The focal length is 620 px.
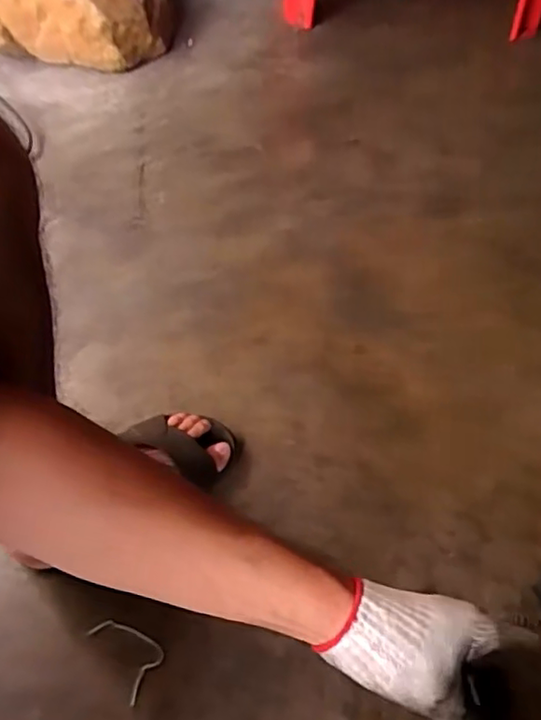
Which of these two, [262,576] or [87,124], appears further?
[87,124]

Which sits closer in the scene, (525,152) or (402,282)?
(402,282)

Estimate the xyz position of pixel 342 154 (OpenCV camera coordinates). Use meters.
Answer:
(0.114, -0.323, 1.017)

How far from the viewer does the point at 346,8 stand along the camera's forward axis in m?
1.252

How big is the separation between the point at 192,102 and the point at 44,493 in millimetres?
903

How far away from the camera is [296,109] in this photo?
107.6 cm

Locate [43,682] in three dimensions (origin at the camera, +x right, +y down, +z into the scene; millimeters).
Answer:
(-223, 316, 582)

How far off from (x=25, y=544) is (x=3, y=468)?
0.051 meters

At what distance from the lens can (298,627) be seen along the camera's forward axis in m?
0.364

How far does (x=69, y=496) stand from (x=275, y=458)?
40.2cm

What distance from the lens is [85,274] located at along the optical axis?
34.67 inches

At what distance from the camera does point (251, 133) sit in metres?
1.054

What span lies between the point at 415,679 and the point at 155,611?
14.27 inches

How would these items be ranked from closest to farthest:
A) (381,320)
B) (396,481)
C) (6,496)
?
(6,496)
(396,481)
(381,320)

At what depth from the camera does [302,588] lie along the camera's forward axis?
0.356 meters

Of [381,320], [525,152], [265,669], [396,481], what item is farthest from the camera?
[525,152]

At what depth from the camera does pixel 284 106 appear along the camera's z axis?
3.543 ft

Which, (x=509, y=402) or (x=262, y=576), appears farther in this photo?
(x=509, y=402)

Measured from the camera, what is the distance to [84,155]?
3.300ft

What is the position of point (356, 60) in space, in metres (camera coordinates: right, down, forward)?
(0.152, -0.523, 1.145)

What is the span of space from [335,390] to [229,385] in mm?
132

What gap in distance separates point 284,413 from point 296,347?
0.100 m

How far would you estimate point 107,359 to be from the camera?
791 millimetres
